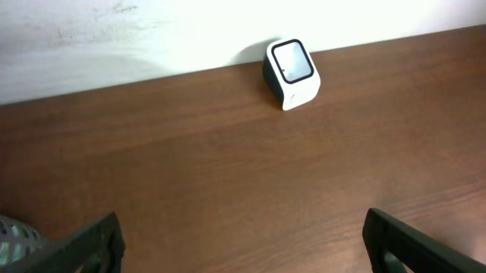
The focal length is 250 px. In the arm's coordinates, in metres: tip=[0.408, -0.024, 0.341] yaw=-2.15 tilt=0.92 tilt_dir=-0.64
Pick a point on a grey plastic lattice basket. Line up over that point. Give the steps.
Grey plastic lattice basket: at (20, 239)
Where the gripper would land: (226, 251)
Gap right in the picture ≈ -0.272 m
Gap up in the picture ≈ 0.010 m
Picture right, in the arm's axes = (cos(yaw), sin(yaw)) = (cos(-2.15), sin(-2.15)) = (-0.547, -0.837)
Picture up, in the arm's axes = (-sin(yaw), cos(yaw)) = (0.837, -0.547)
Move = gap right × picture right + gap up × picture up = -0.272 × (-0.547, -0.837) + 0.010 × (0.837, -0.547) = (0.157, 0.222) m
Goal = tip + move = (0.408, -0.024) + (0.157, 0.222) = (0.565, 0.198) m
Length of the move = √(0.157² + 0.222²) = 0.272 m
Lined up before moving (within 0.02 m)? 0.272 ≥ 0.02, so no
